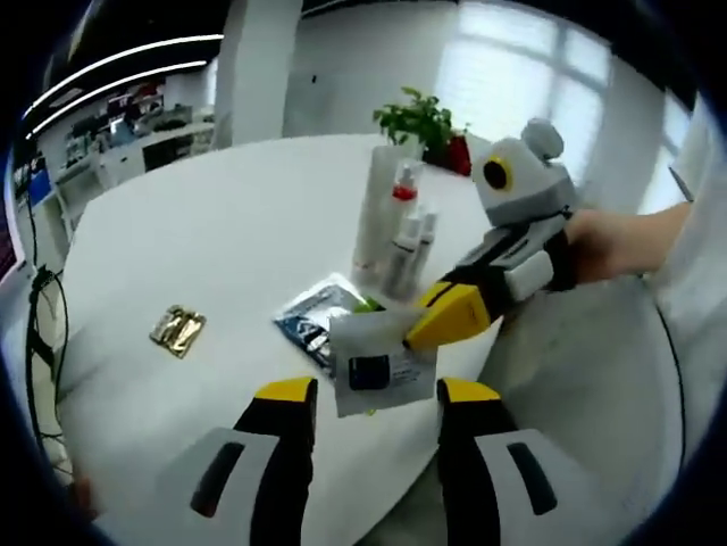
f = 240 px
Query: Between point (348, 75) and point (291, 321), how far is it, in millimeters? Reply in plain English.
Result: Straight line: 3231 millimetres.
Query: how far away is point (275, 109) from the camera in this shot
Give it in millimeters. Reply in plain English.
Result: 2320 millimetres, roughly.
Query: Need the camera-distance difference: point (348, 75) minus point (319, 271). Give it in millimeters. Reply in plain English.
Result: Close to 1941 millimetres.
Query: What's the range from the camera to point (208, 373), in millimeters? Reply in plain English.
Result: It's roughly 194 millimetres from the lens.
